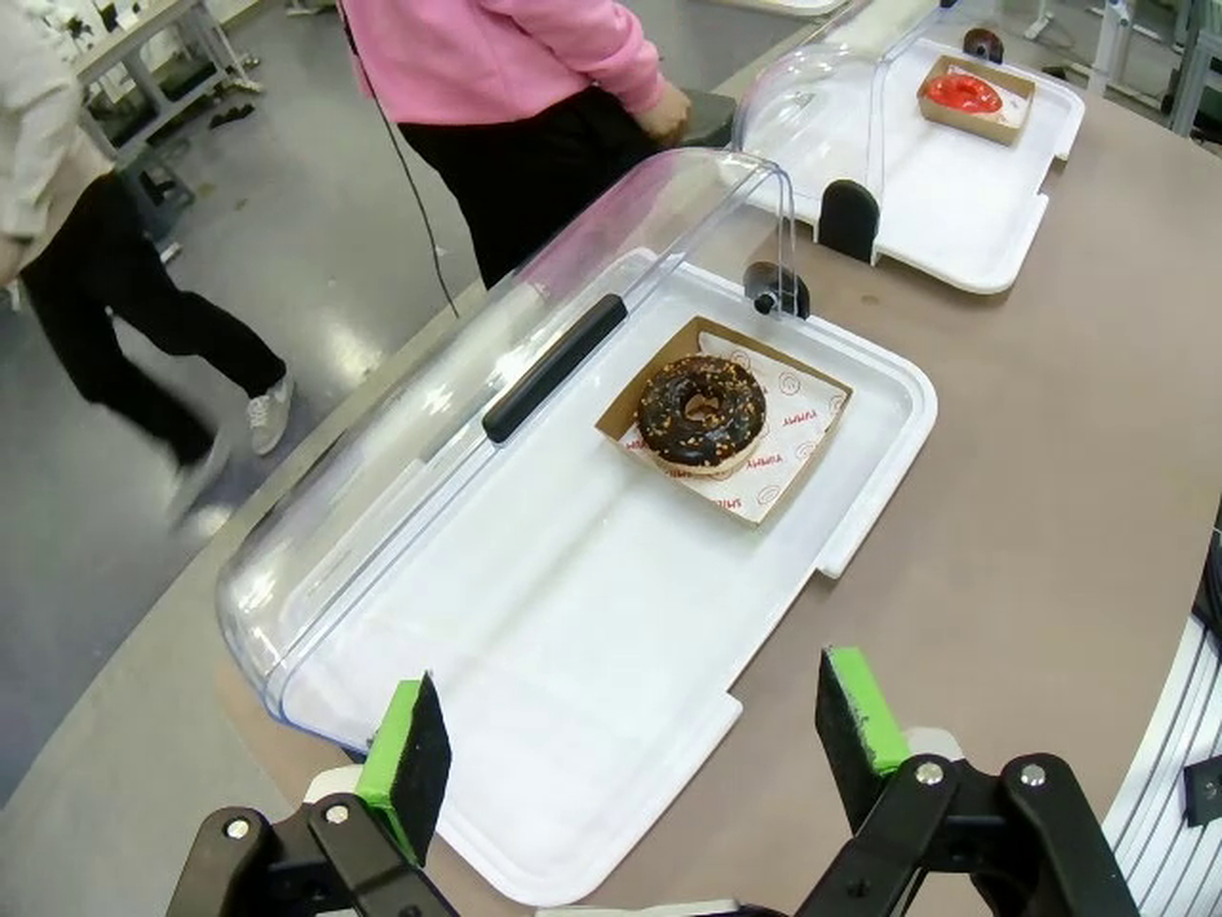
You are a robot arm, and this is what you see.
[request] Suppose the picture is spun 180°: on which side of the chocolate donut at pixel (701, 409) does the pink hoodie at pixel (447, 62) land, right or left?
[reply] Right.
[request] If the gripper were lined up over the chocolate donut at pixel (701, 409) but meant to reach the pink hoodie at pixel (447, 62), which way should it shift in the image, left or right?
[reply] Left.
